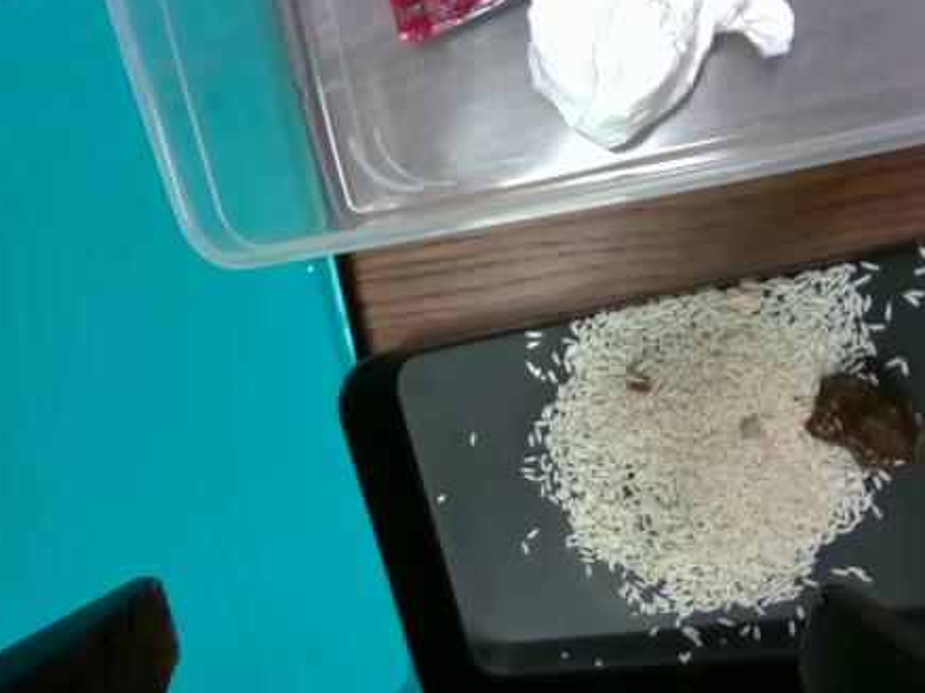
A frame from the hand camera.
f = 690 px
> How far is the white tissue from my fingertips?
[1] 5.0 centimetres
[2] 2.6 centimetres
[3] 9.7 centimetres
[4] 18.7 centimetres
[4]
